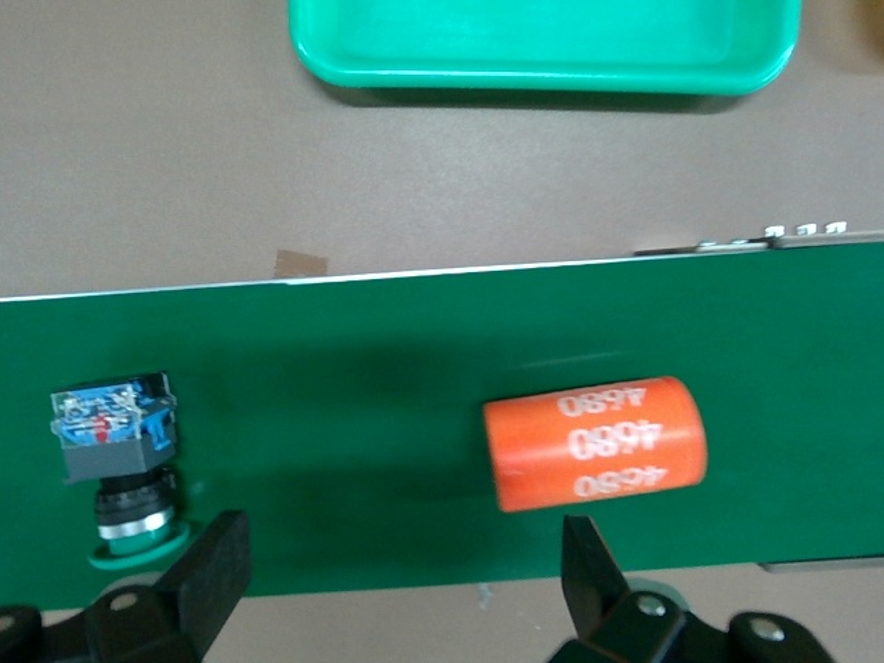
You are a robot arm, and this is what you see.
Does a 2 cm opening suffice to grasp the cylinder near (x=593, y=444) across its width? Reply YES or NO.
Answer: NO
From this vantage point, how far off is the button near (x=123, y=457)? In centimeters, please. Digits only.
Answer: 22
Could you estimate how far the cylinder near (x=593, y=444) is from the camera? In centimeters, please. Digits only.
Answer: 21
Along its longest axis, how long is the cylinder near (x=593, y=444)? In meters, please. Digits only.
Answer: 0.09
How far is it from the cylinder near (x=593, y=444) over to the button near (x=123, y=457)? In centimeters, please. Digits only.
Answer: 19
